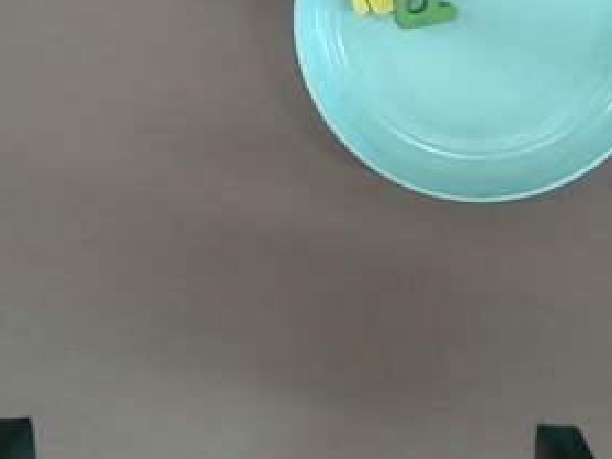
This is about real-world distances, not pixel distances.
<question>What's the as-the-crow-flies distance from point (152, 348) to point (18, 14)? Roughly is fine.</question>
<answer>Roughly 23 cm in a straight line.</answer>
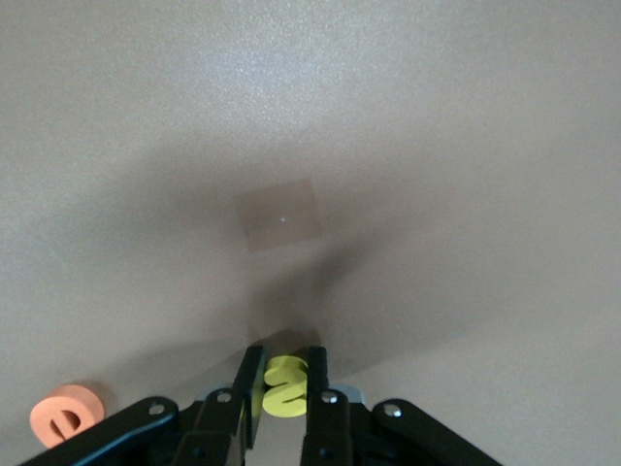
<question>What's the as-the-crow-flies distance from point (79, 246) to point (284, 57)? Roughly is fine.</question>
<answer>Roughly 11 cm in a straight line.</answer>
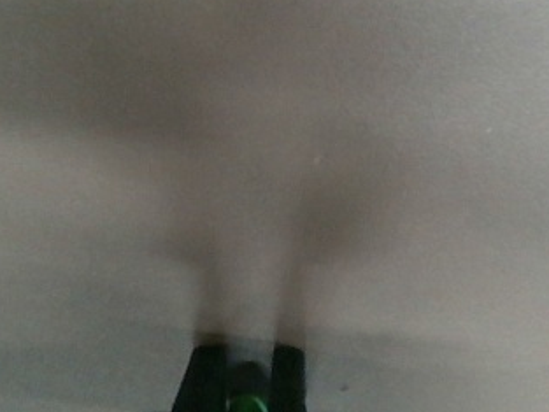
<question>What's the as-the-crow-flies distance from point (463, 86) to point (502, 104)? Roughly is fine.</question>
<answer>Roughly 1 cm in a straight line.</answer>
